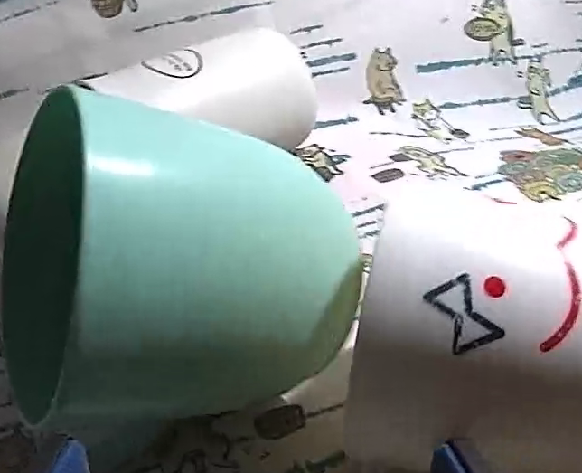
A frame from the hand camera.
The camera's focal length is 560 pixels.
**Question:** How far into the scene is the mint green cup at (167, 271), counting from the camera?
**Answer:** 114 millimeters

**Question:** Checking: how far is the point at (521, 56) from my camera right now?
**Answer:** 368 millimeters

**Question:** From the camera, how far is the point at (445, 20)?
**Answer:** 354 millimeters

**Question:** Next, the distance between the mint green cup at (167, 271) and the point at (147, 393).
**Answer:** 32 millimeters

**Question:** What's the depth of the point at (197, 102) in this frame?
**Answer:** 251 millimeters

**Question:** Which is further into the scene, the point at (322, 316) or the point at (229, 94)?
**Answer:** the point at (229, 94)

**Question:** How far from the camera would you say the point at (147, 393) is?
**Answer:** 123 millimeters

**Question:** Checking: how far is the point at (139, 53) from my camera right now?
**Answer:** 317 millimeters

